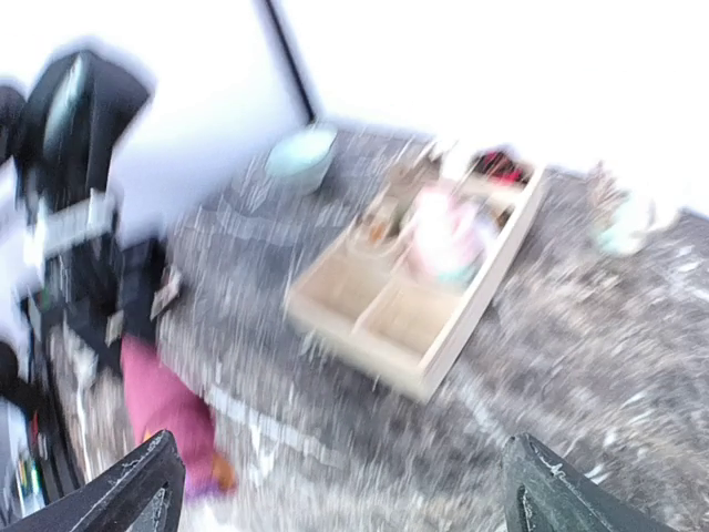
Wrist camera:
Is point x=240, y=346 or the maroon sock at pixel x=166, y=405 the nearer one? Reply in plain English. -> The nearer one is the maroon sock at pixel x=166, y=405.
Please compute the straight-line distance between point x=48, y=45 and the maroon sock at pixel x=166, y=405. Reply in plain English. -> The distance is about 64.4 cm.
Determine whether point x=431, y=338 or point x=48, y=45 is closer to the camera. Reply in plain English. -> Going with point x=431, y=338.
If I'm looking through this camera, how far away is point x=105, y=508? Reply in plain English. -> 5.6 cm.
